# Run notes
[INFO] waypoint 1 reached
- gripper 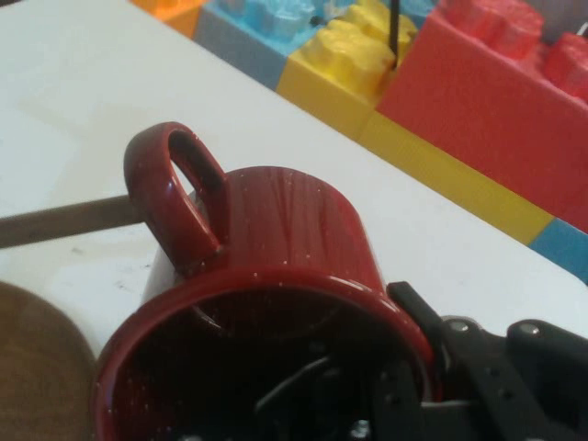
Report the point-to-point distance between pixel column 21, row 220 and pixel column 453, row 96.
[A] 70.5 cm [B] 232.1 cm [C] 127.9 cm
A
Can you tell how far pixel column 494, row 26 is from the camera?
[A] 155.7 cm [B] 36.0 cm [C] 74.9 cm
C
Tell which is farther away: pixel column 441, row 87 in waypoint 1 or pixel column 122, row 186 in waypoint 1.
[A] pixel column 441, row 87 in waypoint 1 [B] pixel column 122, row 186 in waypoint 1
A
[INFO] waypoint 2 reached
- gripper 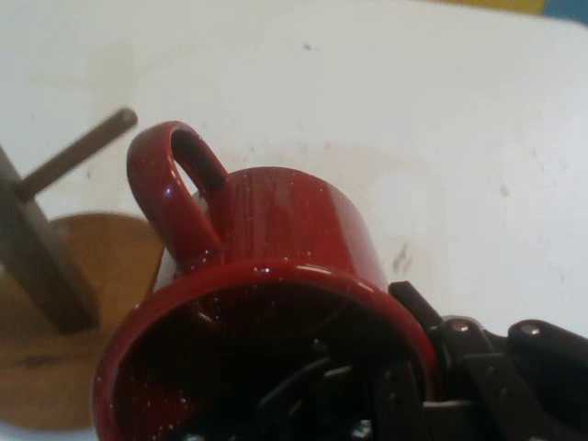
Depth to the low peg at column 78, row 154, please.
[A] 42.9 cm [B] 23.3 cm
B
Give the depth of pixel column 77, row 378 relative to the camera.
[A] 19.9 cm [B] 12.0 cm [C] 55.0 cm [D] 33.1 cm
D
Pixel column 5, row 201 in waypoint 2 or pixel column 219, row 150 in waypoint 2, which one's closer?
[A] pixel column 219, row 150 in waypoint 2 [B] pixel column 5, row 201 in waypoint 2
B
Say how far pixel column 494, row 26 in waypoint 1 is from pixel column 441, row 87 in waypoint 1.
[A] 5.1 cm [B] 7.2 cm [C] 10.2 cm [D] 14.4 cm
C
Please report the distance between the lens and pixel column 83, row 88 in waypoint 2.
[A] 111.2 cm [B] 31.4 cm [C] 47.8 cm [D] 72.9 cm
C
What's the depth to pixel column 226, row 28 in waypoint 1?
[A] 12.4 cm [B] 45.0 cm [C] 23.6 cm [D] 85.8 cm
D
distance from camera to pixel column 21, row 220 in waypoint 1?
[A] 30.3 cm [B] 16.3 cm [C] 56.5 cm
B
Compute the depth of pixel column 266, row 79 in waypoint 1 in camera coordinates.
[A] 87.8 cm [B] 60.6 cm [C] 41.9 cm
A
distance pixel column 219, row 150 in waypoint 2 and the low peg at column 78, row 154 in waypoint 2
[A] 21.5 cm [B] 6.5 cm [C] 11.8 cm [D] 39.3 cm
A
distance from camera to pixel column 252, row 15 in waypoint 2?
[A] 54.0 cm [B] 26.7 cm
A
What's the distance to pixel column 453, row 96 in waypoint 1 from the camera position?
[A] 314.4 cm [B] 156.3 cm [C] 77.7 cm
C
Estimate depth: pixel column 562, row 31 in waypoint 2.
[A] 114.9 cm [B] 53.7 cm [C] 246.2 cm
B
